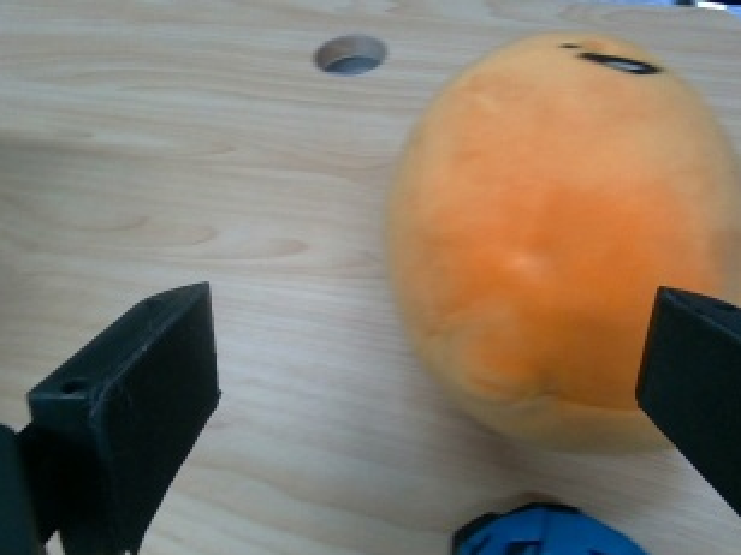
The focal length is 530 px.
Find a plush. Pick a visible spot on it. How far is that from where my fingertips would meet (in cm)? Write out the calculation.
Where the fingertips would meet: at (415, 318), depth ≈ 11.2 cm
Plush: at (568, 205), depth ≈ 12.9 cm
Ahead = object depth - fingertip depth = 12.9 - 11.2 = 1.7 cm
Right of the fingertips ≈ 3.9 cm
Down from the fingertips ≈ -2.7 cm
Straight-line distance = sqrt(ahead^2 + right^2 + down^2) = sqrt(1.7^2 + 3.9^2 + (-2.7)^2) = 5.0 cm
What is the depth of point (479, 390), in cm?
13.3
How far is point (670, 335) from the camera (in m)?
0.082
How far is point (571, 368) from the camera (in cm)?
12.3
